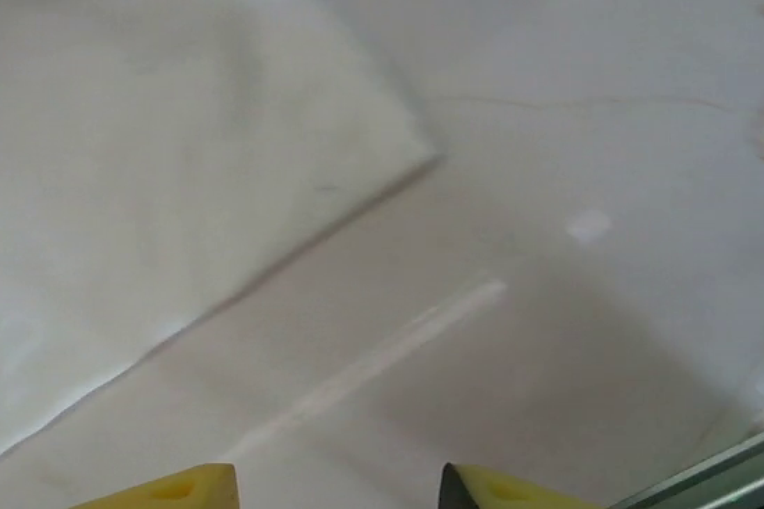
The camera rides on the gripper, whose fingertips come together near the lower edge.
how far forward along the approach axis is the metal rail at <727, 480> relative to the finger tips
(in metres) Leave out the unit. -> 0.063
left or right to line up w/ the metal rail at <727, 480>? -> right
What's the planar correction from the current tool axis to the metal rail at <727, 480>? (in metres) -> 0.126 right, then 0.060 down
